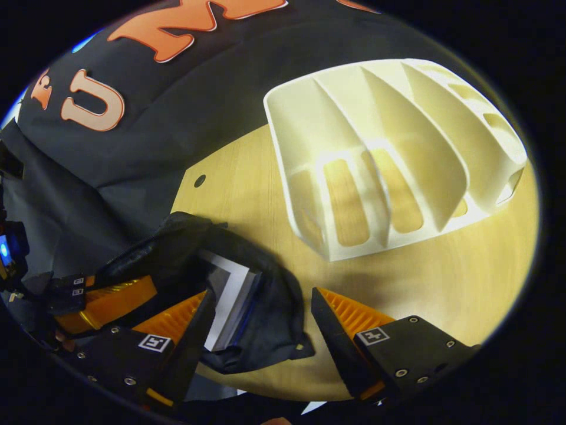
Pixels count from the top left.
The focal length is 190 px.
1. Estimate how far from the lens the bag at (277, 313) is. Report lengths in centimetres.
approx. 23.0 centimetres
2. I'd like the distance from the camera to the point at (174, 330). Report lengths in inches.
approx. 2.8 inches
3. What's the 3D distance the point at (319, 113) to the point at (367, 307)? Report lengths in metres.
approx. 0.300 metres
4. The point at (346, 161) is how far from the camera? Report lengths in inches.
approx. 12.5 inches
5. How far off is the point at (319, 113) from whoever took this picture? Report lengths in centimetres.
approx. 26.6 centimetres
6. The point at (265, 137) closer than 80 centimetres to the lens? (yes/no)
yes
